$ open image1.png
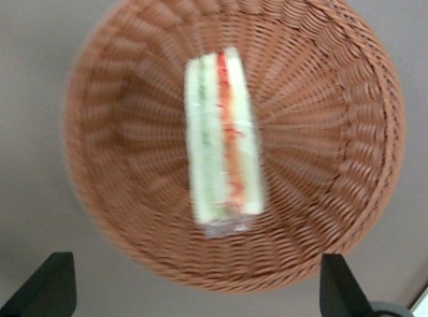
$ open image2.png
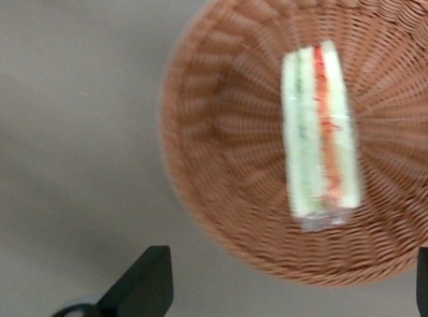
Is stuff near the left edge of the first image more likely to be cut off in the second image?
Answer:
no
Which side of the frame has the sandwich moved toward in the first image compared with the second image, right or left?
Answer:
left
